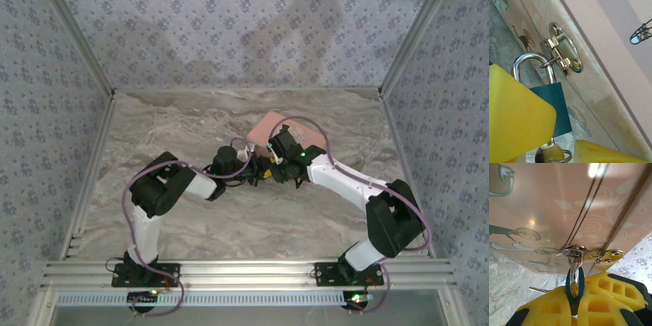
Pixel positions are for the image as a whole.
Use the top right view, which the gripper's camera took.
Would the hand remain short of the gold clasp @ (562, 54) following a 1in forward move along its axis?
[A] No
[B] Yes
A
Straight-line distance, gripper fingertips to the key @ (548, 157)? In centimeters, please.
0.5cm
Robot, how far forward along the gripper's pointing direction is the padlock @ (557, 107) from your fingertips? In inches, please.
0.2in
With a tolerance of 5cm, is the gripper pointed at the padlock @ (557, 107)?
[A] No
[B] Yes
B
